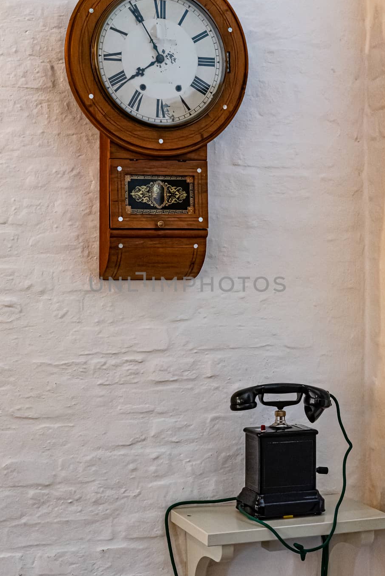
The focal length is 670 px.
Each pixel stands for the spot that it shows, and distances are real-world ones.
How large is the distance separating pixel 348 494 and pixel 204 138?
1005 millimetres

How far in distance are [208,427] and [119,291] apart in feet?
1.35

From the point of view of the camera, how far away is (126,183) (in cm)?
152

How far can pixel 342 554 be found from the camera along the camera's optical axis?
69.6 inches

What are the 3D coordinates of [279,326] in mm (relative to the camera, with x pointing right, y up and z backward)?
(227, -100, -1758)

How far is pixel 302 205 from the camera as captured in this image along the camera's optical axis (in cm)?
178

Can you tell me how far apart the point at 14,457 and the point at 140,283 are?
1.66ft

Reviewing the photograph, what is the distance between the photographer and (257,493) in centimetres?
155

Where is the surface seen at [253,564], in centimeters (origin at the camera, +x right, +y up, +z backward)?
(16, -71, -172)

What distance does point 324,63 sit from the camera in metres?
1.81

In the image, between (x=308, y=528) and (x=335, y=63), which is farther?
(x=335, y=63)

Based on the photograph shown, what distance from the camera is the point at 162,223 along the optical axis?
5.02 feet

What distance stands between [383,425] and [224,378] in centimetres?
44

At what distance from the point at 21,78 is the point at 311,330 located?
0.96 meters

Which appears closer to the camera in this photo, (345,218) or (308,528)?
(308,528)

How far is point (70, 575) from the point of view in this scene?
157 cm

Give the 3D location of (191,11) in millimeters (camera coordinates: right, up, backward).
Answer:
(-1, 643, -1552)

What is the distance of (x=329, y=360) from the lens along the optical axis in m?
1.79

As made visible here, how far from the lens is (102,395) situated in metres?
1.62

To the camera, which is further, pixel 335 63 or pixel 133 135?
pixel 335 63

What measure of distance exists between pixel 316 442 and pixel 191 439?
317mm
